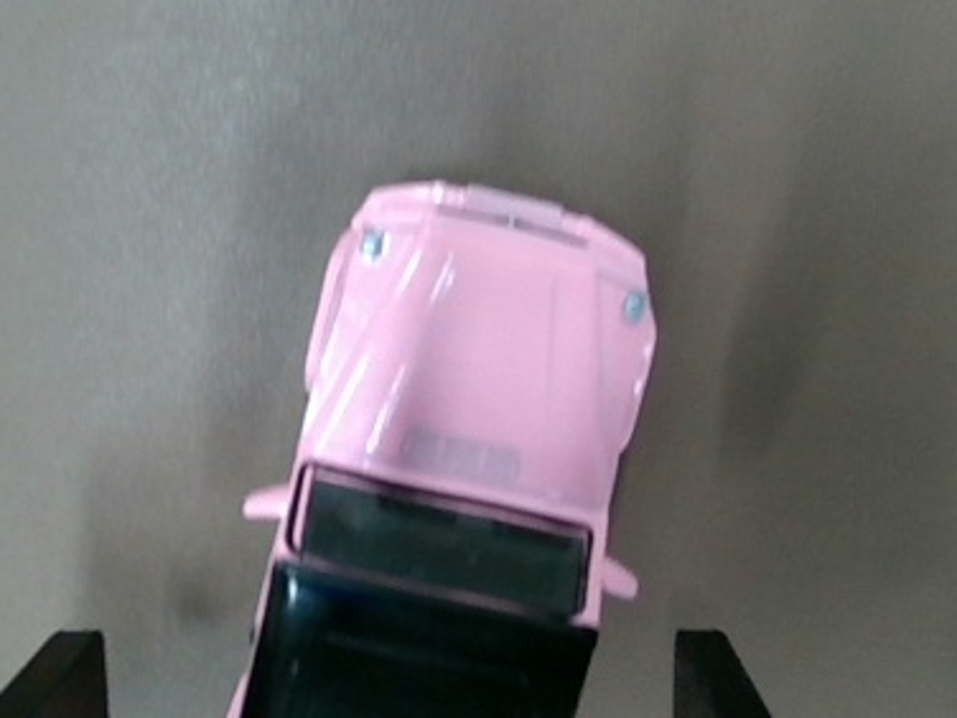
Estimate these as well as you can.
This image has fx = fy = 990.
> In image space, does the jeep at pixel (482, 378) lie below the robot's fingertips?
No.
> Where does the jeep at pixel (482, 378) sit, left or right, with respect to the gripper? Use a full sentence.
For alignment with the jeep at pixel (482, 378), the direction of travel is right.
